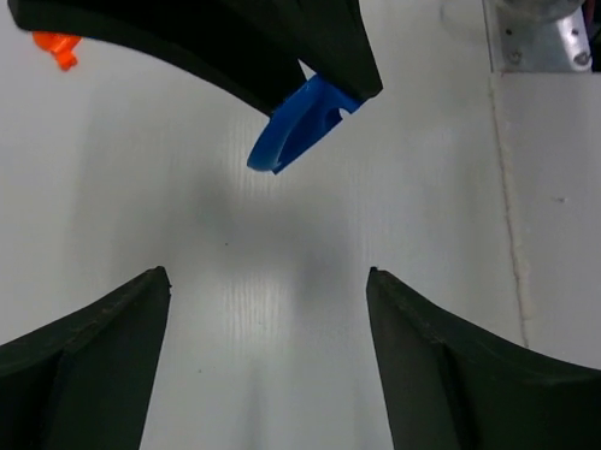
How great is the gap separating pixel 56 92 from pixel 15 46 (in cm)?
6.8

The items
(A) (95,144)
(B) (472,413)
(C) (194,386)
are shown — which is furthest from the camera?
(A) (95,144)

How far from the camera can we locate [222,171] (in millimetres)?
394

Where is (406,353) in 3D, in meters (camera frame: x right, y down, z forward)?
(0.023, 0.028, 0.105)

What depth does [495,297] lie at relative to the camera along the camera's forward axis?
0.366m

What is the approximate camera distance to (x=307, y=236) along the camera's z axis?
378mm

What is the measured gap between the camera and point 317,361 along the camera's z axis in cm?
35.0

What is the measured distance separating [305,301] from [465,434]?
29.3 centimetres

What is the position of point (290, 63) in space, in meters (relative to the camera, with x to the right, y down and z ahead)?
(-0.004, -0.069, 0.200)

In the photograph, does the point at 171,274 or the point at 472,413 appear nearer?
the point at 472,413

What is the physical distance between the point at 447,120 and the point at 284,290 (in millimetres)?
204

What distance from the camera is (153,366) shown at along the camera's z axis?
0.131 m

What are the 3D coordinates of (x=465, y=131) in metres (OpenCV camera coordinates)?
(0.142, -0.080, 0.410)

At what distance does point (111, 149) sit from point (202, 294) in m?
0.150

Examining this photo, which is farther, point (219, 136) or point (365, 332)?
point (219, 136)

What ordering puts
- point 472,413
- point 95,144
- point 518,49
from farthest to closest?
point 518,49 → point 95,144 → point 472,413

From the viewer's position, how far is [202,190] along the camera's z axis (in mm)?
388

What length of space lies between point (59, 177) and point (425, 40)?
0.348m

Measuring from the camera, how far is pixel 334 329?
357mm

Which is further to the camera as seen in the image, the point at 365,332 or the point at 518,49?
the point at 518,49

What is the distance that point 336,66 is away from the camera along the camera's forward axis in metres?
0.162

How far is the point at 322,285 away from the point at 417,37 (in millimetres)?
249

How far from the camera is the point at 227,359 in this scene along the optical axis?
1.144 ft
